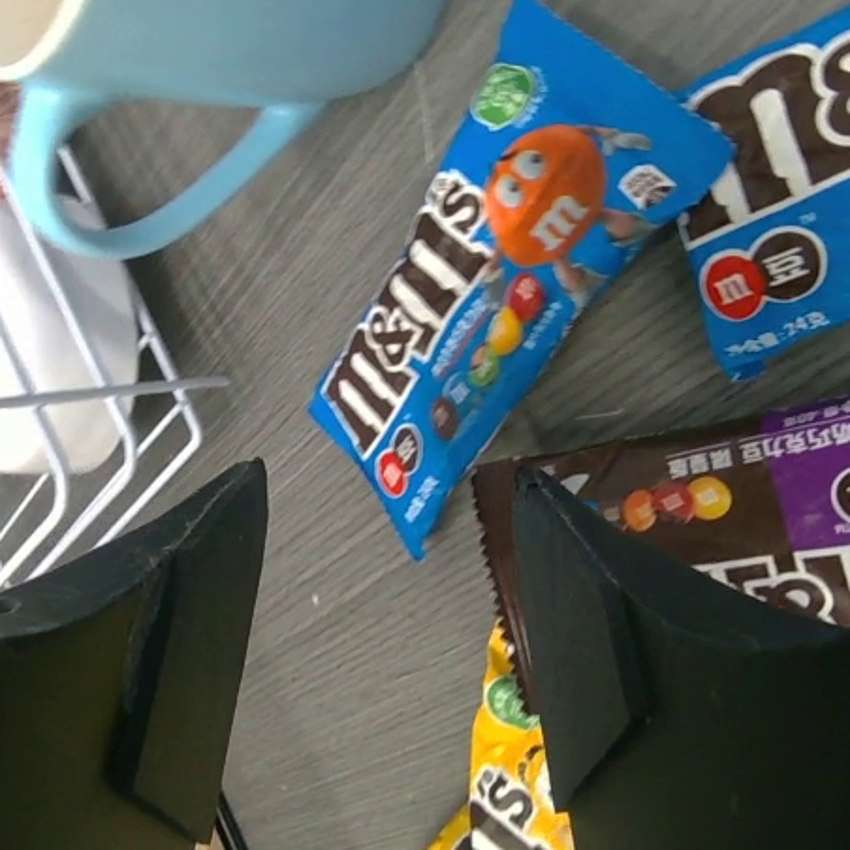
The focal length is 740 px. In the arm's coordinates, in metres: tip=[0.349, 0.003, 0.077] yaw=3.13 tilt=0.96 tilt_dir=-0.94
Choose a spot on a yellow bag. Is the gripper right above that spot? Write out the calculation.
Yellow bag: pixel (510, 813)
Going straight down, the gripper lands at: (534, 439)
Gap right in the picture ~ 0.010 m, after correcting for the viewing angle (in raw pixels, the point is left of the landing spot)
Gap up in the picture ~ -0.094 m
Picture right, in the arm's axes = (cos(yaw), sin(yaw)) = (cos(3.13), sin(3.13)) = (-1.000, 0.012)
Picture up, in the arm's axes = (-sin(yaw), cos(yaw)) = (-0.012, -1.000)
Move = gap right * picture right + gap up * picture up = 0.010 * (-1.000, 0.012) + (-0.094) * (-0.012, -1.000) = (-0.009, 0.094) m
Target = tip + move = (0.349, 0.003) + (-0.009, 0.094) = (0.340, 0.097) m
Length of the move = sqrt((-0.009)**2 + 0.094**2) = 0.094 m
Lined up (within 0.02 m)? 0.094 >= 0.02, so no
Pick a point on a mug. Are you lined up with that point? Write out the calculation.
Mug: pixel (279, 31)
Going straight down, the gripper lands at: (534, 439)
Gap right in the picture ~ -0.029 m
Gap up in the picture ~ 0.092 m
Picture right, in the arm's axes = (cos(yaw), sin(yaw)) = (cos(3.13), sin(3.13)) = (-1.000, 0.012)
Picture up, in the arm's axes = (-sin(yaw), cos(yaw)) = (-0.012, -1.000)
Move = gap right * picture right + gap up * picture up = -0.029 * (-1.000, 0.012) + 0.092 * (-0.012, -1.000) = (0.028, -0.092) m
Target = tip + move = (0.349, 0.003) + (0.028, -0.092) = (0.377, -0.089) m
Length of the move = sqrt(0.028**2 + (-0.092)**2) = 0.096 m
Lined up (within 0.02 m)? 0.096 >= 0.02, so no
